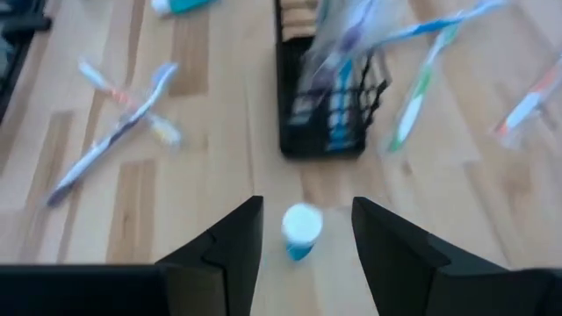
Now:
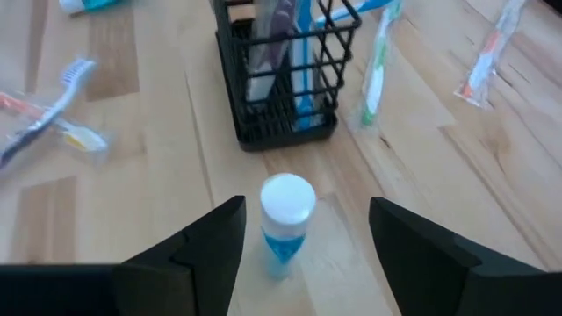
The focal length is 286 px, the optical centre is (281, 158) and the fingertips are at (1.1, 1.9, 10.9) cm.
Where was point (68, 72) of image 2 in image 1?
[158, 73]
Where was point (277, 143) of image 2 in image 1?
[312, 157]
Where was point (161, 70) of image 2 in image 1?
[226, 75]
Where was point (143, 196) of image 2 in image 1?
[203, 183]
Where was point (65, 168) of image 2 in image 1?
[149, 150]
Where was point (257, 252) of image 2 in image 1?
[279, 249]
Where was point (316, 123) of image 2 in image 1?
[347, 145]
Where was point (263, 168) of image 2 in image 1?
[298, 176]
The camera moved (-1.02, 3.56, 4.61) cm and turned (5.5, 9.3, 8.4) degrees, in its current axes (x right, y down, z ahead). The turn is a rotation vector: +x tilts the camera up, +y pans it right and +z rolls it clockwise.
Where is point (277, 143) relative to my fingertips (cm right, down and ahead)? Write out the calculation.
In image 1: (312, 157)
Lens distortion: small
Without the rotation = (312, 157) rotated by (-5.5, -9.3, -8.4) degrees = (267, 183)
Shift in y = 183 - 143 = 40 px
Pixels from centre = 183 - 158 = 25 px
Depth = (focal length · move down - pixels from centre · move ahead) / shift = (286 · 3.56 - 25 · 4.61) / 40 = (1018.16 - 115.25) / 40 = 902.91 / 40 = 22.6 cm
Right of the camera = (x - centre x) · depth / focal length = (277 - 281) · 22.6 / 286 = -0.3 cm
Down from the camera = (y - centre y) · depth / focal length = (143 - 158) · 22.6 / 286 = -1.2 cm
From the fingertips = (right, down, depth) - fingertips = (-0.3, -1.2, 22.6) - (1.1, 1.9, 10.9) = (-1.4, -3.1, 11.7) cm
If I closed now, would that point be between the fingertips? no
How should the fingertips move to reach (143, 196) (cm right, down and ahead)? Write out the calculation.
In image 1: (203, 183)
Lens distortion: small
Without the rotation = (203, 183) rotated by (-5.5, -9.3, -8.4) degrees = (156, 229)
Shift in y = 229 - 196 = 33 px
Pixels from centre = 229 - 158 = 71 px
Depth = (focal length · move down - pixels from centre · move ahead) / shift = (286 · 3.56 - 71 · 4.61) / 33 = (1018.16 - 327.31) / 33 = 690.85 / 33 = 20.9 cm
Right of the camera = (x - centre x) · depth / focal length = (143 - 281) · 20.9 / 286 = -10.1 cm
Down from the camera = (y - centre y) · depth / focal length = (196 - 158) · 20.9 / 286 = 2.8 cm
From the fingertips = (right, down, depth) - fingertips = (-10.1, 2.8, 20.9) - (1.1, 1.9, 10.9) = (-11.2, 0.9, 10.0) cm
If I closed now, would that point be between the fingertips? no
